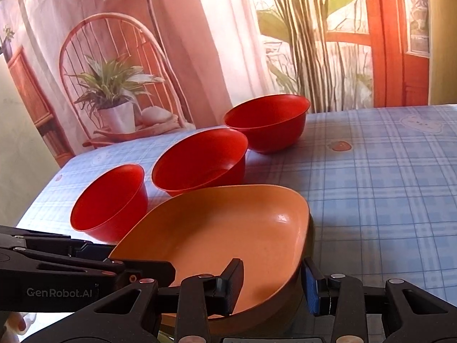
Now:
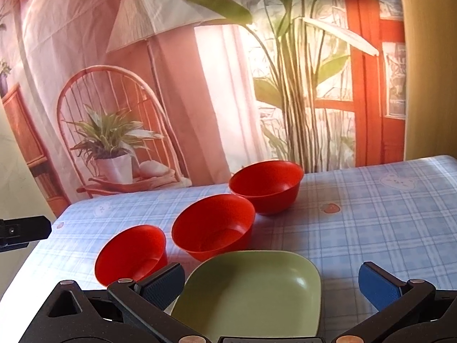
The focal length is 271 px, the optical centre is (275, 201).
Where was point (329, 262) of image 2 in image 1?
[333, 205]
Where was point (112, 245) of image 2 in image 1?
[91, 189]
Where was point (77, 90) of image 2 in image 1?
[77, 42]
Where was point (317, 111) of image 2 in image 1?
[328, 44]
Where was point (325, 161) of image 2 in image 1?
[339, 101]
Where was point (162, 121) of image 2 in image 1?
[162, 63]
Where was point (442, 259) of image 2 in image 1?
out of view
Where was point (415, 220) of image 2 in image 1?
[441, 164]
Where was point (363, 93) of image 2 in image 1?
[381, 27]
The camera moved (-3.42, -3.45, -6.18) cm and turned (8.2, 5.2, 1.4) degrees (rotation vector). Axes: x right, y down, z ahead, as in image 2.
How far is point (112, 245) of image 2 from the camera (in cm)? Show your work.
Same point in image 1: (91, 189)
Lens distortion: too large to triangulate
Estimated depth ≈ 34.8 cm
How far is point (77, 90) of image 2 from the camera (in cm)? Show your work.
Same point in image 1: (77, 42)
Lens distortion: too large to triangulate
Estimated depth ≈ 52.4 cm
